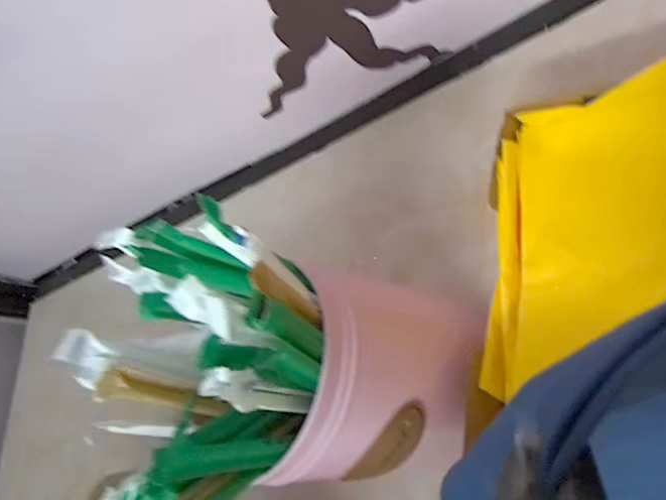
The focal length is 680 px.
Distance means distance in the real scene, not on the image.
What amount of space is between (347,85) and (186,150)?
0.622 ft

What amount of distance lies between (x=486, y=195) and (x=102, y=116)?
37.3 cm

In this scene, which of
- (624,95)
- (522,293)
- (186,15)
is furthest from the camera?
(186,15)

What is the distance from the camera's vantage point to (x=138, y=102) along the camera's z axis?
0.679 meters

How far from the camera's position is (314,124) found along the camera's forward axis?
0.689 metres

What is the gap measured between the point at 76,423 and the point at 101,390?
17.61 inches

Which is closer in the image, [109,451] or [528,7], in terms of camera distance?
[528,7]

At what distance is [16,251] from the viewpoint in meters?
0.933

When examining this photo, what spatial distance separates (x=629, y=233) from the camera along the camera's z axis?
0.373 m

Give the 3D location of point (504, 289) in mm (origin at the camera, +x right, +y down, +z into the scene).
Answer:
(109, 25, 441)

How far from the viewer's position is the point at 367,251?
586 mm

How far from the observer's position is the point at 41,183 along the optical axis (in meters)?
0.800

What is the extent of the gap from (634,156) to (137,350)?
28.5 centimetres

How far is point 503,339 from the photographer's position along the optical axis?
435 mm

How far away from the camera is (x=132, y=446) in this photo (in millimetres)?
748

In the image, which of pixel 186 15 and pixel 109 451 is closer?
pixel 186 15

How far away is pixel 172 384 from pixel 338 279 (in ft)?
0.307

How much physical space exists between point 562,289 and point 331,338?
13.9cm

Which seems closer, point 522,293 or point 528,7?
point 522,293

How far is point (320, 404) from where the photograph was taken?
1.214 ft

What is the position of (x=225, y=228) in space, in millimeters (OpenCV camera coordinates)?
(-51, -13, 390)

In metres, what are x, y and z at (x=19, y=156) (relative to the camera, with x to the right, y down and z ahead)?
(-0.280, -0.092, 0.758)

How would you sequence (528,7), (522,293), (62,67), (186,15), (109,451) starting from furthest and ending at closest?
(109,451)
(62,67)
(186,15)
(528,7)
(522,293)
